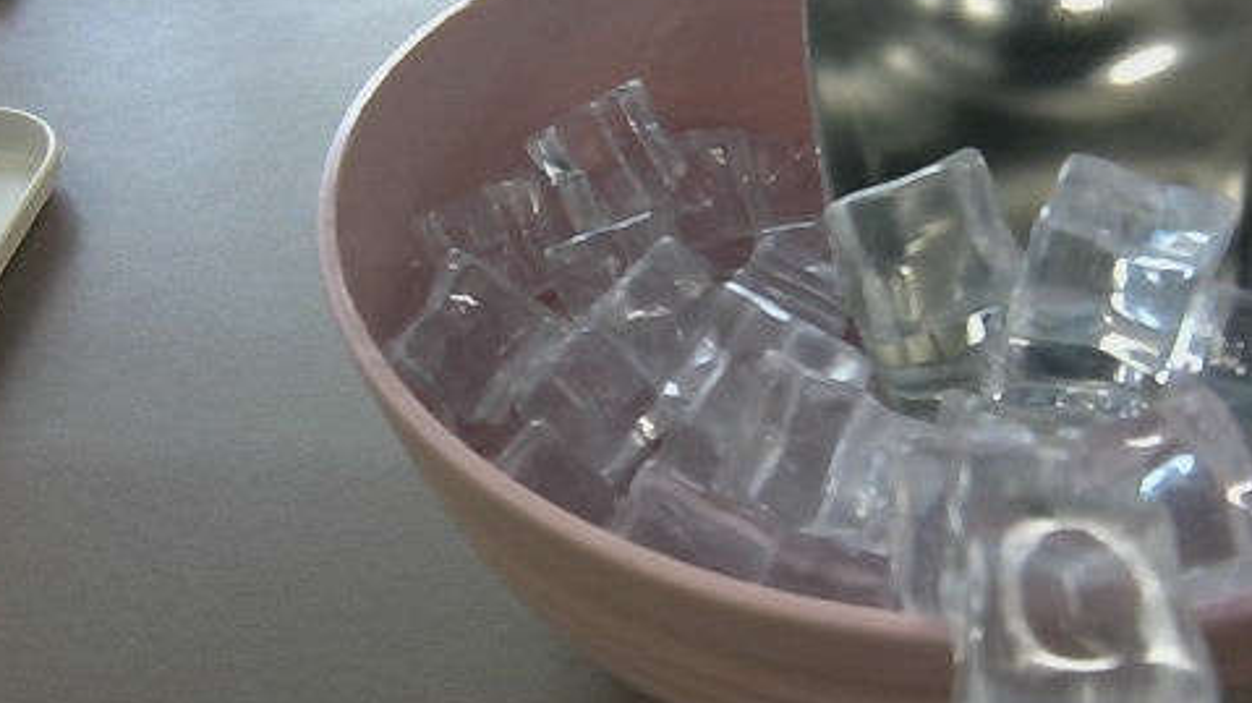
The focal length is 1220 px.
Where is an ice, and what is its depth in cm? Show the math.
Location: (929, 252)
Edge pixels: (853, 313), (1016, 249)
Span in pixels = √((1016 − 853)² + (313 − 249)²) = 175 px
Physical span ≈ 2.5 cm
Depth = focal length × physical span / span in pixels = 1220 × 2.5 / 175 = 17.4 cm
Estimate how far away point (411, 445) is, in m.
0.16
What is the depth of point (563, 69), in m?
0.27
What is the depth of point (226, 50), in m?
0.44
